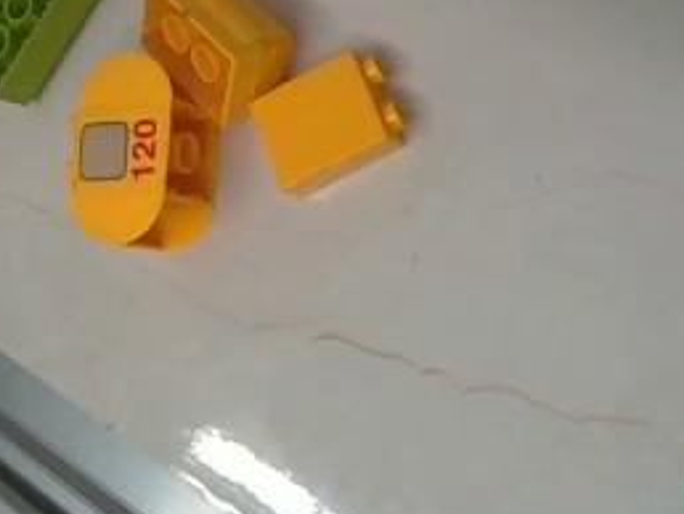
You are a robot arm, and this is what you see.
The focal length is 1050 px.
Prompt: Answer true or false: the lime green lego at <33, 11> is to the right of the orange-yellow lego at <327, 123>.
Response: false

Prompt: Suppose the orange-yellow lego at <327, 123> is pushed on its right side, camera view. Does it slide toward the lime green lego at <33, 11>?
Response: yes

